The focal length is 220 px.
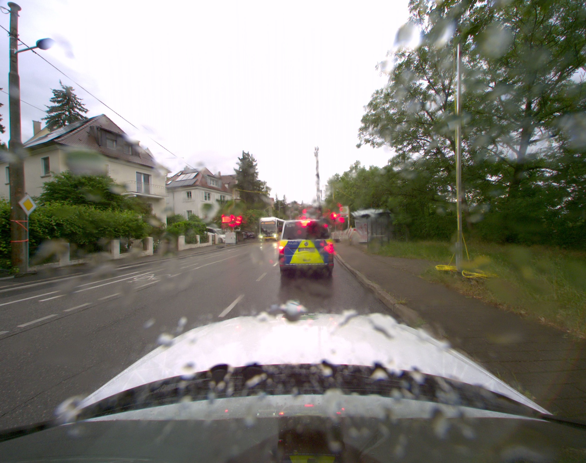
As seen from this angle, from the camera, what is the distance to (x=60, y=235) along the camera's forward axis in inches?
368

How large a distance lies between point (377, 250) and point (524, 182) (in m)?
9.26

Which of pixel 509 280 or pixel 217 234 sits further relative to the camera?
pixel 217 234

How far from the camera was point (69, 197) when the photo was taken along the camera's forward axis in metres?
13.2

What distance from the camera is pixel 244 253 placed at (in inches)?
612

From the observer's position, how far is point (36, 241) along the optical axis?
8345 mm

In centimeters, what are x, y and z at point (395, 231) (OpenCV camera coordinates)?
(984, 10, 2194)

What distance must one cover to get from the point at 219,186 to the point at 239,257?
30.2 m

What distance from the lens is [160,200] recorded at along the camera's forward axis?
23.5 metres

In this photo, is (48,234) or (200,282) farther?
(48,234)

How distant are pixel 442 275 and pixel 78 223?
46.6ft

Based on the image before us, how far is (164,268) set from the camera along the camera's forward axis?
9.11m

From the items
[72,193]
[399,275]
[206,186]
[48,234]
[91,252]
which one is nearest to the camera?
[399,275]

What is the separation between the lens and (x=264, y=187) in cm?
6318

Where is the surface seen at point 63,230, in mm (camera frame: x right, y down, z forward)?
(-10006, 24, 9395)

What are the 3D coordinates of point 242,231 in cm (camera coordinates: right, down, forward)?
(-877, 18, 3531)

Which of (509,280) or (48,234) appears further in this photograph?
(48,234)

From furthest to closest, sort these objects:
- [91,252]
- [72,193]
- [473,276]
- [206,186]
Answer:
[206,186]
[72,193]
[91,252]
[473,276]

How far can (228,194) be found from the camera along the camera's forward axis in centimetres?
4155

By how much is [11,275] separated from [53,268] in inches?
68.2

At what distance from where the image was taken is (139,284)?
6459 millimetres

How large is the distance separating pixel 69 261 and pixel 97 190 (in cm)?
676

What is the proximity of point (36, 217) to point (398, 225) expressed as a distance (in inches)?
979
